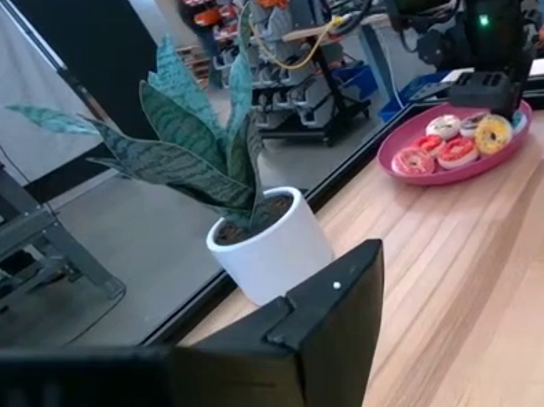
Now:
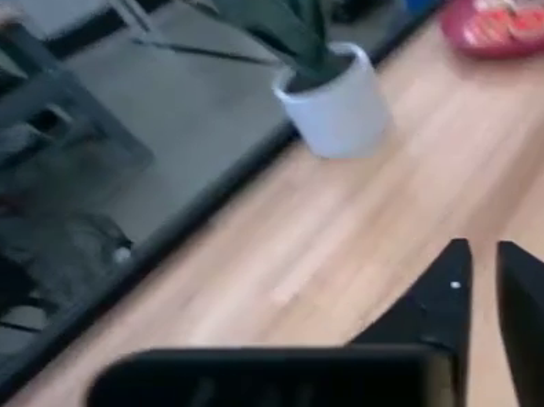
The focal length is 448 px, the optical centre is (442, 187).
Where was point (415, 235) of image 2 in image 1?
hidden
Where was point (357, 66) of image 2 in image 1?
[292, 209]
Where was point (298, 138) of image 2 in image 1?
[235, 286]
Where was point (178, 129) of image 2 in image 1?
[156, 261]
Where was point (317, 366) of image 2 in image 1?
on the gripper
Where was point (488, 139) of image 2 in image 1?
[428, 275]
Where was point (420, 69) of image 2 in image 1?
[367, 201]
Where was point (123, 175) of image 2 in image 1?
[93, 314]
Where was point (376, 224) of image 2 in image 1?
hidden
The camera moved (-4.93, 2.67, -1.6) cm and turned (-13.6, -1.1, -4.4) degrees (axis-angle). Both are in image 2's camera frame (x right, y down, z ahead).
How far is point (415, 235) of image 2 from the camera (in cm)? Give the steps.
Same point in image 1: hidden, so can't triangulate
Depth by eye ≈ 35.2 cm
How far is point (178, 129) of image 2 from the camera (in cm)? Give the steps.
Same point in image 1: (156, 261)
Lens distortion: small
Corrected for the turn = (156, 261) rotated by (13.6, 1.1, 4.4) degrees = (169, 132)
Shift in x = 169 - 178 = -9 px, too small to triangulate
Depth by eye ≈ 265.0 cm
